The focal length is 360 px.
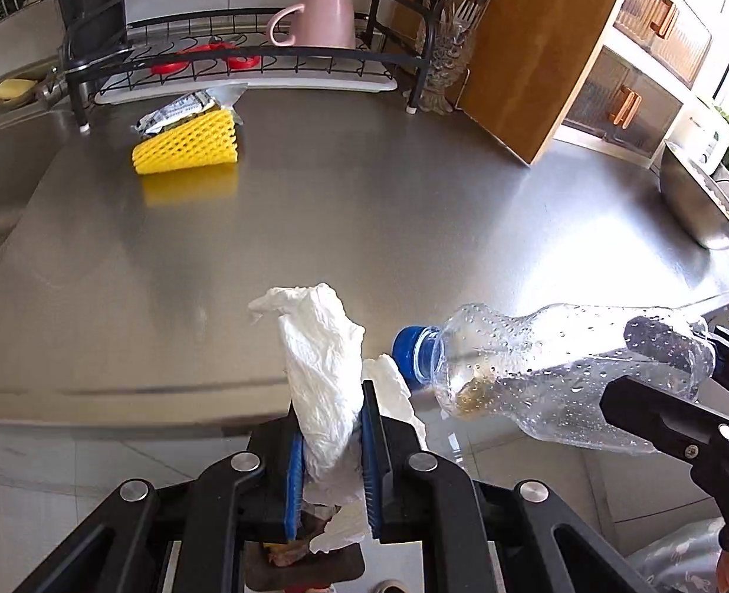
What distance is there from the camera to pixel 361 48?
437mm

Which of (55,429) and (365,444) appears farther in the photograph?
(55,429)

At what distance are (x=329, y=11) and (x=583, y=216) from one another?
15.18 inches

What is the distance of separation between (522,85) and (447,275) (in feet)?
0.932

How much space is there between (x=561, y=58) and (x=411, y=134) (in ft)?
0.668

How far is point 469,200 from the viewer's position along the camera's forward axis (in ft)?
1.054

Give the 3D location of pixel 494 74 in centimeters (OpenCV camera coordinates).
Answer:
(16.9, -27.8, 37.6)

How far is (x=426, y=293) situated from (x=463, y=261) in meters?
0.050

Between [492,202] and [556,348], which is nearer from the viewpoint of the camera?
[556,348]

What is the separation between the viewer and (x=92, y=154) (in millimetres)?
273

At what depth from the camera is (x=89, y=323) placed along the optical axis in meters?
0.180

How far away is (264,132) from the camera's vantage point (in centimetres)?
32.7

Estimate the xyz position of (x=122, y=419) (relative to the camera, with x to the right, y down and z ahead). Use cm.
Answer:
(-12.8, 6.6, 15.4)

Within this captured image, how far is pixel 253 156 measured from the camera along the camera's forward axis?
0.301 metres

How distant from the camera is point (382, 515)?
0.205ft

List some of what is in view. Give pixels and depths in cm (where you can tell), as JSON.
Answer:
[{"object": "yellow foam net", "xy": [186, 146]}, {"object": "crumpled white paper towel", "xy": [326, 370], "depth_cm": 9.6}, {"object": "wooden board", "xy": [529, 28], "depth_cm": 30.5}, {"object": "black dish rack", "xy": [240, 58]}, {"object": "pink mug", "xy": [323, 16], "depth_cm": 34.1}, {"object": "metal bowl", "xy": [700, 205]}]

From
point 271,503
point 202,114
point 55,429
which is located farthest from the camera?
point 202,114

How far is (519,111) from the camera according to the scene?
368 mm
